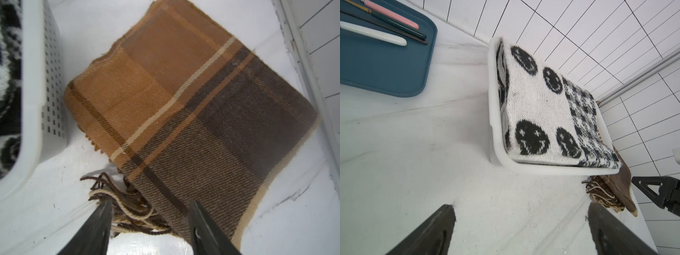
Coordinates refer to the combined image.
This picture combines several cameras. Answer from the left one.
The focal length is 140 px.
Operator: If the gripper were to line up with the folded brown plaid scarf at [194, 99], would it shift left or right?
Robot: right
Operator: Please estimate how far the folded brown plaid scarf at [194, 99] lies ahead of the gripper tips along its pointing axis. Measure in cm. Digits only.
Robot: 11.4
